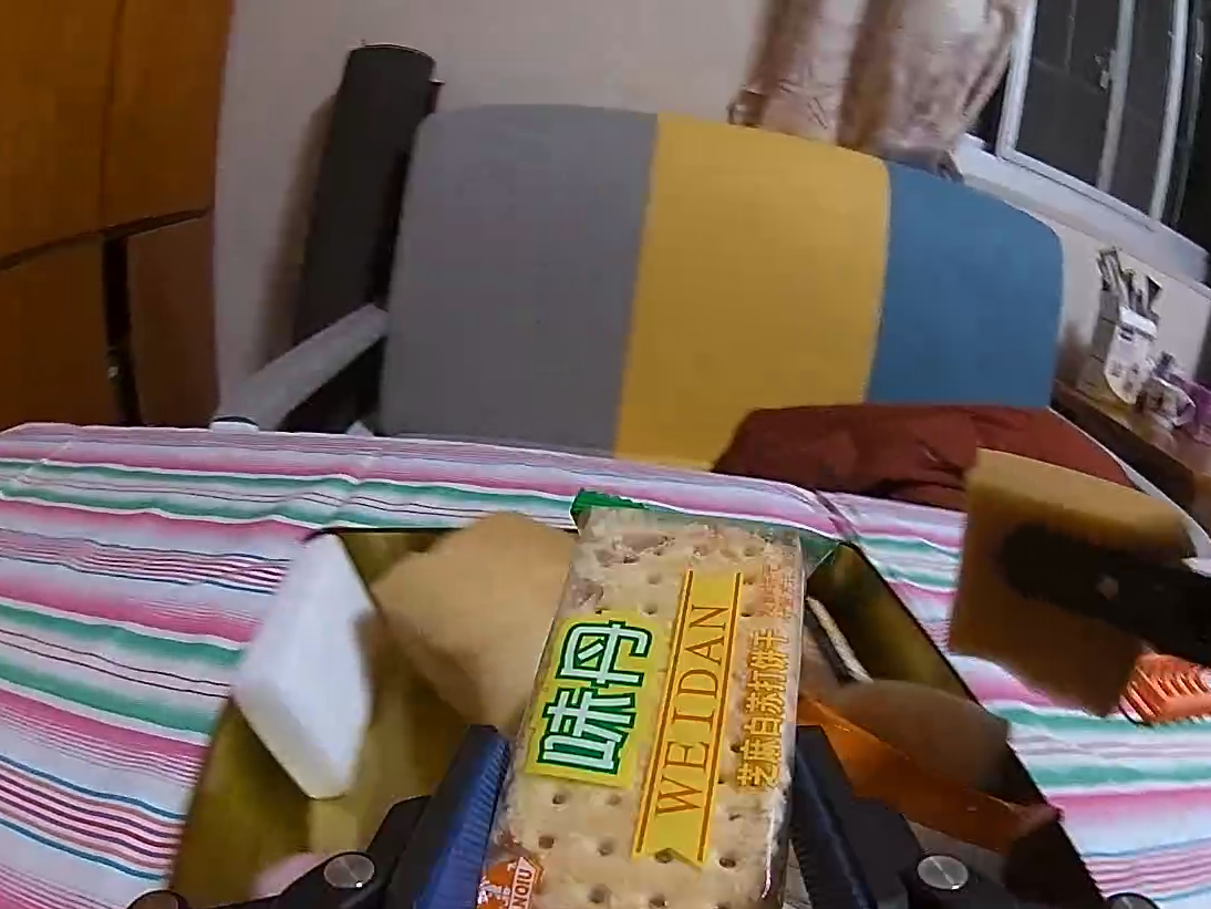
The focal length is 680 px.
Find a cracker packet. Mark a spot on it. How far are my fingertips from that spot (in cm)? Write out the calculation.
Where the fingertips would meet: pixel (642, 735), depth ≈ 13.1 cm
Cracker packet: pixel (635, 857), depth ≈ 9.6 cm
Forward = object depth - fingertip depth = 9.6 - 13.1 = -3.5 cm
Right of the fingertips ≈ -0.1 cm
Down from the fingertips ≈ 1.0 cm
Total distance = √(forward² + right² + down²) = √((-3.5)² + (-0.1)² + 1.0²) = 3.6 cm
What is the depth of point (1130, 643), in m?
0.141
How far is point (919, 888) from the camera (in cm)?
7.1
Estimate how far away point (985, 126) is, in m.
1.145
